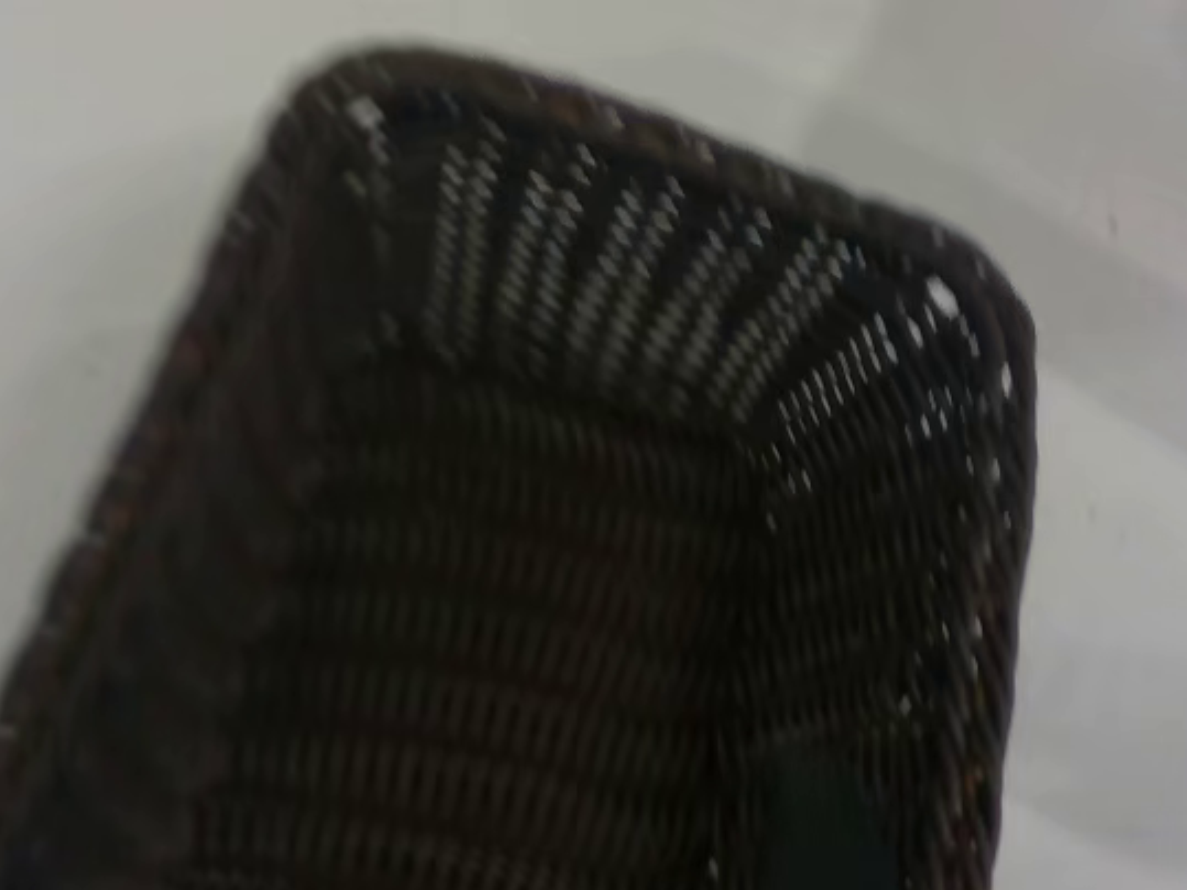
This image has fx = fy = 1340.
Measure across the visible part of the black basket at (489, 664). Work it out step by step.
Physical span ≈ 20.6 cm
Edges: (73, 544), (1015, 640)
Span in pixels = √((1015 − 73)² + (640 − 544)²) = 947 px
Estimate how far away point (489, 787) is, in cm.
37.4
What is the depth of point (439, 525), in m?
0.400
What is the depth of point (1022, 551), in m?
0.316
